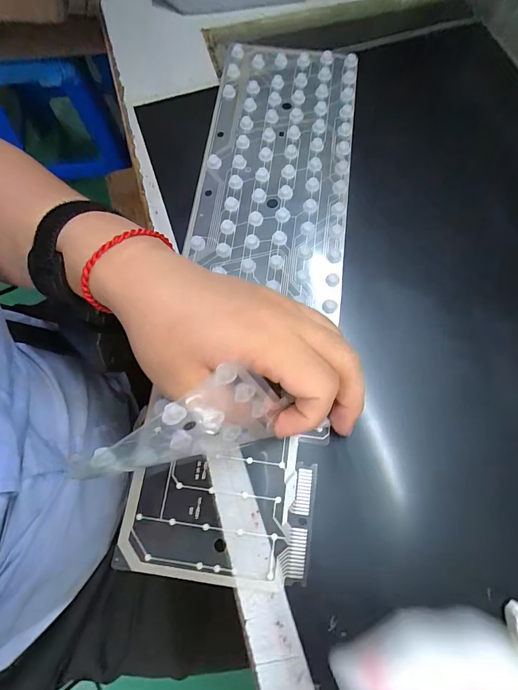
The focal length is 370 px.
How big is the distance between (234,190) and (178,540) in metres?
0.238

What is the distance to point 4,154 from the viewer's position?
0.279 m

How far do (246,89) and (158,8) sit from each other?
0.545 ft

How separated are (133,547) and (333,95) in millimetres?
367

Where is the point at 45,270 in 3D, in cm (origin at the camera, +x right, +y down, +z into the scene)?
(-13.3, -4.6, 22.9)

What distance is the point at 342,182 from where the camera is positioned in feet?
0.914

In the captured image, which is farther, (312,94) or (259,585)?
(312,94)

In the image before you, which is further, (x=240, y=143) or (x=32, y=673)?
(x=32, y=673)

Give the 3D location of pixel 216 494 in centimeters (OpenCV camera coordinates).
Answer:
(-2.5, 8.6, 21.0)

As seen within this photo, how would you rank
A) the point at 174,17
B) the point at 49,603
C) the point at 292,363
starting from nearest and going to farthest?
the point at 292,363, the point at 49,603, the point at 174,17

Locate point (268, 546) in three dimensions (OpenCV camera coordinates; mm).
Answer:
(5, 111, 203)

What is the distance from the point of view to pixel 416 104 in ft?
1.204

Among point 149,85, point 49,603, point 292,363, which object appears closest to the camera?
point 292,363

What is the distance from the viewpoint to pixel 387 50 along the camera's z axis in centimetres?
33.7

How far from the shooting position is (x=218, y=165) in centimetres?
28.6

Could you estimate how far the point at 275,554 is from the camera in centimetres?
20.0

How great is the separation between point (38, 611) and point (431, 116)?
0.571 meters

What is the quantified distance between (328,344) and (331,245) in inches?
4.03

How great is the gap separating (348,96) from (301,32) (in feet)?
0.335

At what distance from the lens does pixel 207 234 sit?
265 millimetres

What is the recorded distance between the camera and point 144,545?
0.202 m

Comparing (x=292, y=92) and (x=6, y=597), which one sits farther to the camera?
(x=292, y=92)

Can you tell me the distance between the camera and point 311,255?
0.259 metres
